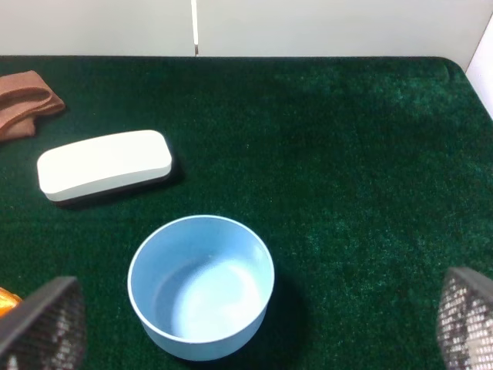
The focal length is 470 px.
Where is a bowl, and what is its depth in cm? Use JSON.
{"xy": [201, 281], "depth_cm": 42.3}
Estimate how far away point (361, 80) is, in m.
0.644
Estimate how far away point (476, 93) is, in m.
0.637
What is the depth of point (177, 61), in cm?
65.3
